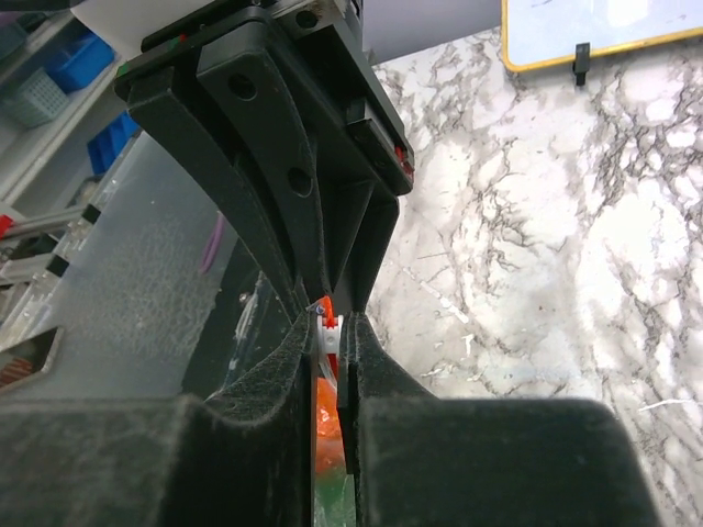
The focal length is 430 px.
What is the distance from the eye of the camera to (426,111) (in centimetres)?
56.0

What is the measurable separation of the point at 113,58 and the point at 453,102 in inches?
87.28

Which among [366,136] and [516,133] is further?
[516,133]

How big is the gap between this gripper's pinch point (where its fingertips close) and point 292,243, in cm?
3.0

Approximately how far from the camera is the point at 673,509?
245 mm

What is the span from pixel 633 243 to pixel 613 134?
0.433ft

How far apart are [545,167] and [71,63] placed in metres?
2.269

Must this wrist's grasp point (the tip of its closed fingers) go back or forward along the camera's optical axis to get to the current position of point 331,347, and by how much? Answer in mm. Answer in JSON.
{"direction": "back", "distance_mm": 33}

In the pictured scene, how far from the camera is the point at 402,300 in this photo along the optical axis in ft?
1.336

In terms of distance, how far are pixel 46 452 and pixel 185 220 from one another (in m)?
0.674

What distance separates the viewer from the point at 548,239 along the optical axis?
1.243 ft

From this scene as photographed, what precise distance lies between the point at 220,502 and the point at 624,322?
1.147 ft

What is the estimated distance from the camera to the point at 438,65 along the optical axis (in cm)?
61.0

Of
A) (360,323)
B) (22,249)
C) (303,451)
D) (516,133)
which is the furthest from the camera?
(22,249)

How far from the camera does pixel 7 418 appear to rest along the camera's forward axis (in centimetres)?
3.3

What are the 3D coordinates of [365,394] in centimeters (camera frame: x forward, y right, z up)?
(7.6, 0.2, -2.3)

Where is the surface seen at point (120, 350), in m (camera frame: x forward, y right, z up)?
(0.540, -0.293, -0.107)

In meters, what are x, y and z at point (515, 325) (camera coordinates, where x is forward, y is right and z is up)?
(0.347, 0.130, -0.048)

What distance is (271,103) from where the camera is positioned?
0.397 feet

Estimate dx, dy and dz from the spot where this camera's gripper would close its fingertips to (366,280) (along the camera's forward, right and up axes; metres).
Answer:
(0.035, 0.012, 0.012)

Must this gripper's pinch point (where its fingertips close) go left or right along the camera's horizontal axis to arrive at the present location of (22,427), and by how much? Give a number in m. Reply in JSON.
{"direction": "left", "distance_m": 0.018}

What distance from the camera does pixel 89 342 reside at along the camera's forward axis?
579mm

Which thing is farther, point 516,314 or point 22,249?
point 22,249

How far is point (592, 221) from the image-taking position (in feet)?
1.216

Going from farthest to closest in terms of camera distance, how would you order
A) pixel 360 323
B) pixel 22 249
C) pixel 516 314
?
pixel 22 249 → pixel 516 314 → pixel 360 323

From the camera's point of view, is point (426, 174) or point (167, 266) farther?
point (167, 266)

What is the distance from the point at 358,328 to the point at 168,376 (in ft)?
1.389
